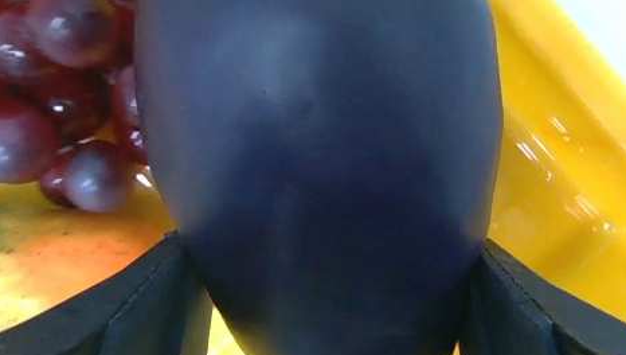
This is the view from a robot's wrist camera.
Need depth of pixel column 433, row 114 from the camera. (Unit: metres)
~0.095 metres
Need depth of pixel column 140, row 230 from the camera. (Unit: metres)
~0.174 metres
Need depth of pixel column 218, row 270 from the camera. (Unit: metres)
~0.114 metres
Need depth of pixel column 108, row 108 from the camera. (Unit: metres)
~0.164 metres
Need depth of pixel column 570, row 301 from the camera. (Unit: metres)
~0.093 metres
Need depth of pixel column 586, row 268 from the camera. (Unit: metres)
~0.191 metres
